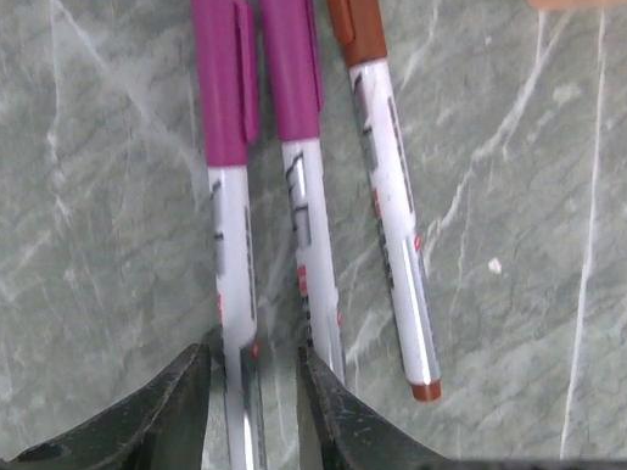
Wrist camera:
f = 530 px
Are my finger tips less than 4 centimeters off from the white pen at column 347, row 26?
No
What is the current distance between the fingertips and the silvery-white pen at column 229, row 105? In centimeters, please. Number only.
6.7
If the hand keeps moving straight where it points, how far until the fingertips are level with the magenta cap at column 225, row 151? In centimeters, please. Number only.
2.7
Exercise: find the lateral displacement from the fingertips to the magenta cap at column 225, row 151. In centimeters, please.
left 0.7
